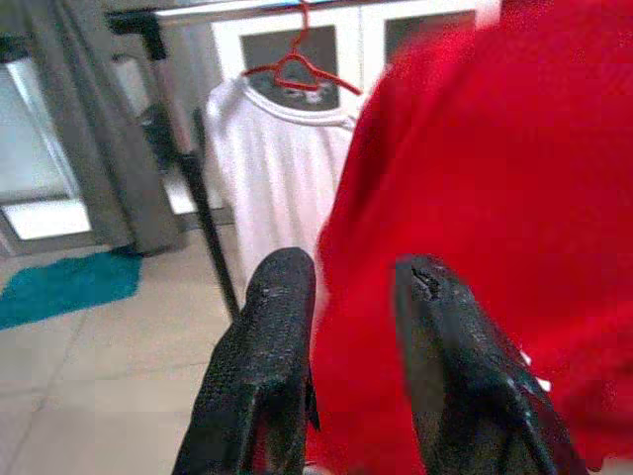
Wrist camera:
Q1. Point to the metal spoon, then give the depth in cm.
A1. The camera can't see the metal spoon from here.

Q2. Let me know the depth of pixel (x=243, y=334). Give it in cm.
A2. 6.5 centimeters from the camera.

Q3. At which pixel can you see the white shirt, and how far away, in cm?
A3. (x=267, y=167), 61.5 centimeters

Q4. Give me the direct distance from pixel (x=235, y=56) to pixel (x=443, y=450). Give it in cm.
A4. About 101.7 centimeters apart.

